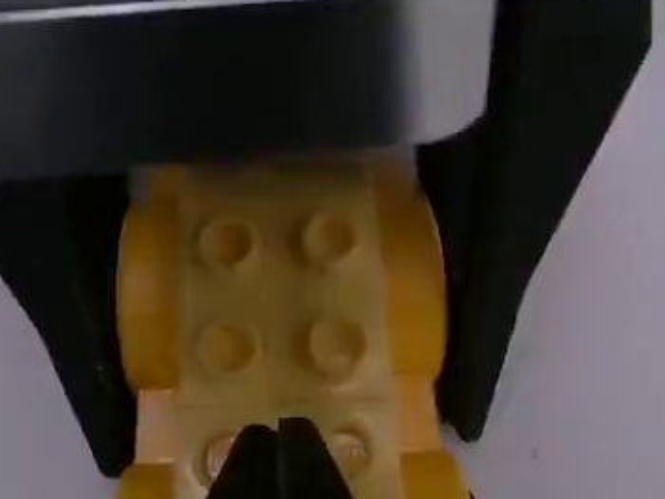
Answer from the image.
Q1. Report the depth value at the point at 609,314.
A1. Around 156 mm.

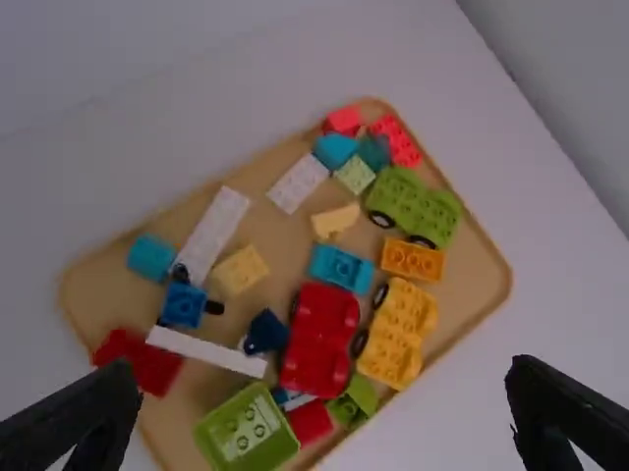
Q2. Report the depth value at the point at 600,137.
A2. Around 455 mm.

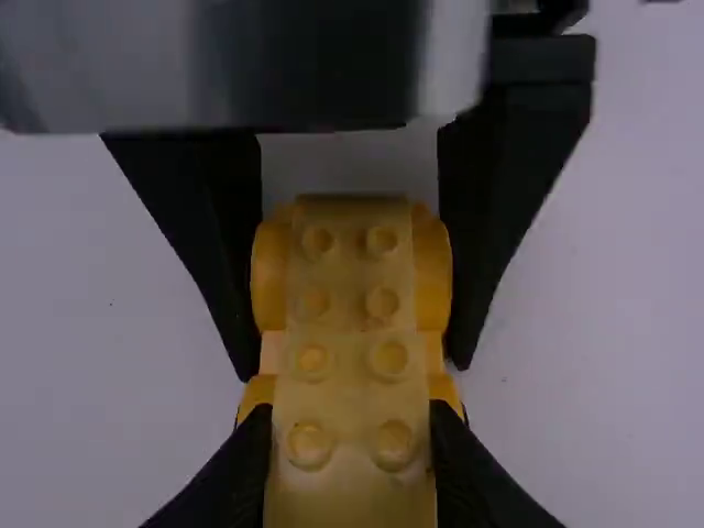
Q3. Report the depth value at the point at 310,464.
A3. Around 79 mm.

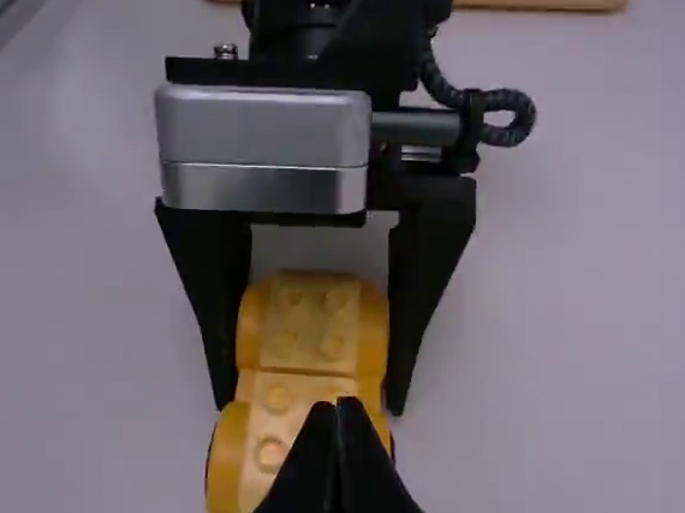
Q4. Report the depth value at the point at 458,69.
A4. Around 336 mm.

